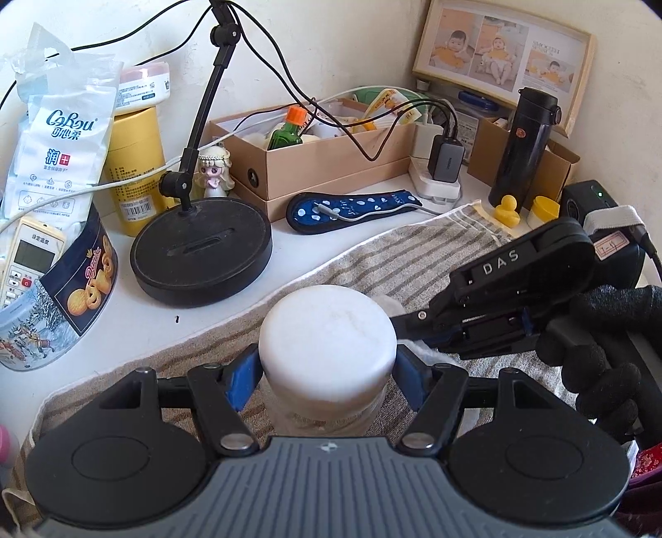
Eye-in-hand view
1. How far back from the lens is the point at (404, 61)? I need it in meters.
I'd say 0.560 meters.
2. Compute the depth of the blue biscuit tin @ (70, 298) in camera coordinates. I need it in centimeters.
Looks like 21.4 centimeters.
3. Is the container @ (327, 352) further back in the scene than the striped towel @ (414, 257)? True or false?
false
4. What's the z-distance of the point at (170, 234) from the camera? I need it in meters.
It's about 0.308 meters away.
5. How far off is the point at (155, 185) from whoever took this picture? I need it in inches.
Looks like 12.6 inches.
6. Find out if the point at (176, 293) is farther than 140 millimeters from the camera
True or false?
true
